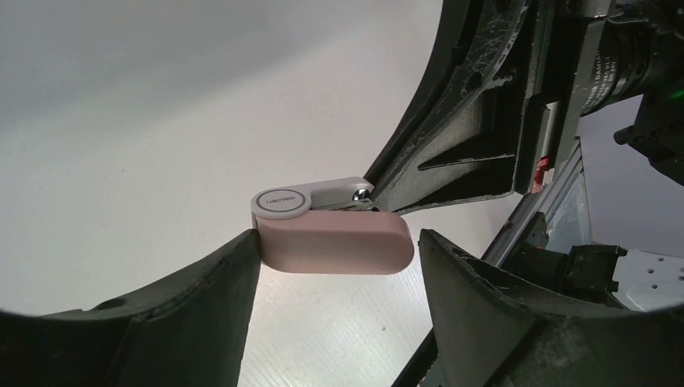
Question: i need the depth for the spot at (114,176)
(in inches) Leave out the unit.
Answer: 8.2

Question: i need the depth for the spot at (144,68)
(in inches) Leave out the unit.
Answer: 8.3

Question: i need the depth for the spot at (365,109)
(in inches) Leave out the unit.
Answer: 12.9

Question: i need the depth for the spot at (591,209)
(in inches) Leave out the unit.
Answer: 29.9

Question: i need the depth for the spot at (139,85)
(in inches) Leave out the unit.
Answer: 8.3

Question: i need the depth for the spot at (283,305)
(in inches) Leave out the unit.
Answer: 11.5

